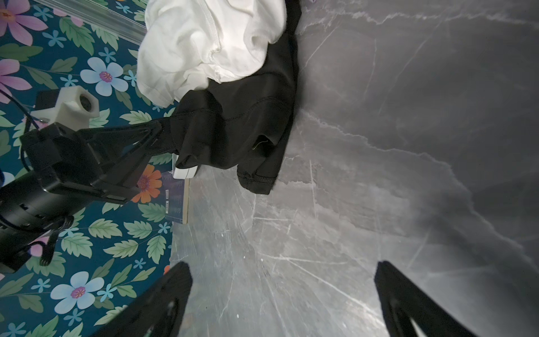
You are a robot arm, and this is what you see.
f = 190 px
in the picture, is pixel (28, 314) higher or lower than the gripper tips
lower
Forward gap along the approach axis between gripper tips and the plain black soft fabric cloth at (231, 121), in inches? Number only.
6.1
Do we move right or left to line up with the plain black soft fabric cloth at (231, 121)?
left
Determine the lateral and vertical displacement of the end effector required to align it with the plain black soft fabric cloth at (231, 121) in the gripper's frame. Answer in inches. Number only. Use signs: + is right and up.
[-2.2, 1.2]
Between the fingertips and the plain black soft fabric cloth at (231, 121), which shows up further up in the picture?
the plain black soft fabric cloth at (231, 121)
